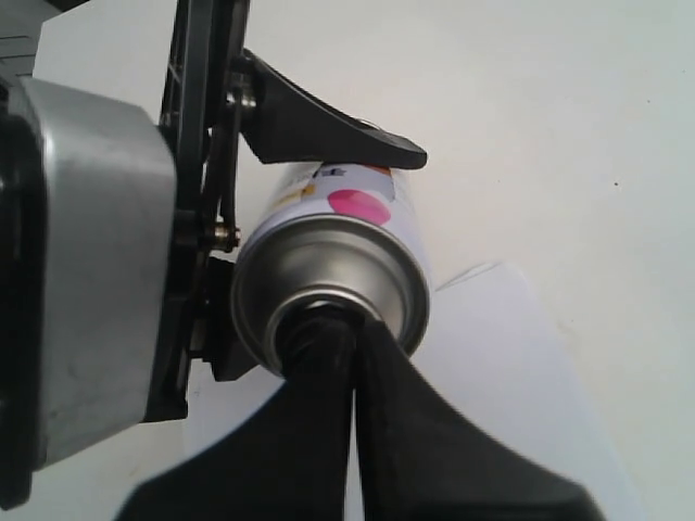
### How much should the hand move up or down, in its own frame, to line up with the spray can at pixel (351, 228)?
up: 2.7 centimeters

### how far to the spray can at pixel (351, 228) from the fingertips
approx 4.1 centimeters

